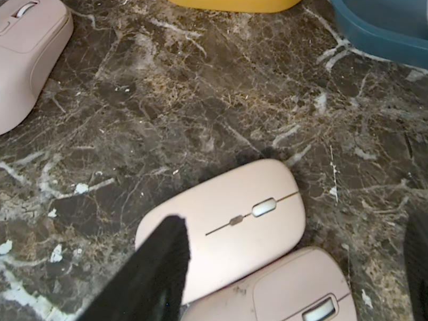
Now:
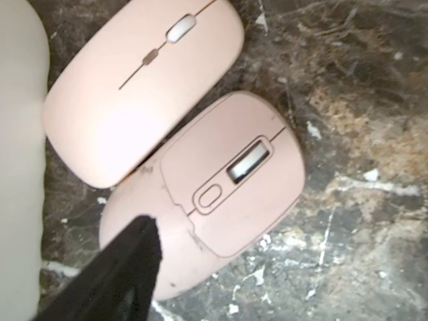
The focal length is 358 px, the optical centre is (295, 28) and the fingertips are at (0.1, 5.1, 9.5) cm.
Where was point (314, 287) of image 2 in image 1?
out of view
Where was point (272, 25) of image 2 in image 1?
[342, 197]
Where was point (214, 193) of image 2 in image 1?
out of view
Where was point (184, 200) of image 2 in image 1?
out of view
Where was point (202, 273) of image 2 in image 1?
out of view
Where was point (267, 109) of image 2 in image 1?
[336, 270]
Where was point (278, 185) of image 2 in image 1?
out of view
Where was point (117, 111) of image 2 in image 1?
[202, 251]
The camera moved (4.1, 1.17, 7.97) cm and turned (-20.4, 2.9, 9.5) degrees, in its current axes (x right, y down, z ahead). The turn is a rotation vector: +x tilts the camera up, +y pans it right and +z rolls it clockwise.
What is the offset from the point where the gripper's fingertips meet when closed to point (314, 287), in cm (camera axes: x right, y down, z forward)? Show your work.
Match in image 1: out of view, so can't triangulate
Depth ≈ 18.1 cm
Right of the camera ≈ 1.0 cm
Down from the camera ≈ 12.2 cm
From the fingertips = (right, down, depth) - fingertips = (1.0, 12.2, 18.1) - (0.1, 5.1, 9.5) = (0.9, 7.1, 8.6) cm
Between the fingers? no
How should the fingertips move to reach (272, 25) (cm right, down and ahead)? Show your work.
Match in image 1: (342, 197)
Lens distortion: small
Without the rotation = (342, 197) rotated by (20.4, -2.9, -9.5) degrees = (335, 51)
Parallax in x = 335 - 272 = 63 px
Pixels from centre = 335 - 295 = 40 px
Depth = (focal length * move right - pixels from centre * move ahead) / parallax = (358 * 4.1 - 40 * 7.97) / 63 = (1467.8 - 318.8) / 63 = 1149 / 63 = 18.2 cm
Right of the camera = (x - centre x) * depth / focal length = (272 - 295) * 18.2 / 358 = -1.2 cm
Down from the camera = (y - centre y) * depth / focal length = (25 - 28) * 18.2 / 358 = -0.2 cm
From the fingertips = (right, down, depth) - fingertips = (-1.2, -0.2, 18.2) - (0.1, 5.1, 9.5) = (-1.3, -5.3, 8.7) cm
Between the fingers? no
